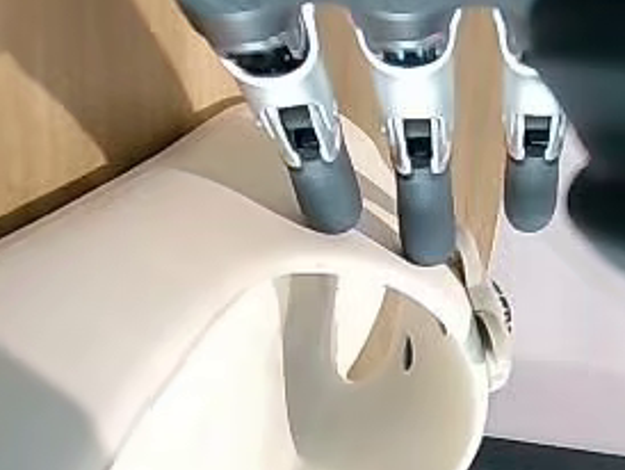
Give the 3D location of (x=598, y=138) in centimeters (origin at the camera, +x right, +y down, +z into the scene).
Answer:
(2.5, -0.9, 5.8)

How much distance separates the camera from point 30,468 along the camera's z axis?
86 mm

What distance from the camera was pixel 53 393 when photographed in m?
0.09

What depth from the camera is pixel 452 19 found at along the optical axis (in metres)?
0.10

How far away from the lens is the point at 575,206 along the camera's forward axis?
65 mm

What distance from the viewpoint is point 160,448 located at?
105 millimetres

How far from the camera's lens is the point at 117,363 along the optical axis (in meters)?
0.10

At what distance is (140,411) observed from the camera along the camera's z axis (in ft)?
0.32

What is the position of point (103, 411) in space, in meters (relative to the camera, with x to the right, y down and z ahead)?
(-0.026, 0.023, 0.093)

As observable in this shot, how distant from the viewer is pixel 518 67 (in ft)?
0.35

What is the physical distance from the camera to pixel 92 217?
0.404 feet

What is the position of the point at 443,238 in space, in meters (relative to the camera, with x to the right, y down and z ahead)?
(0.027, 0.000, 0.140)
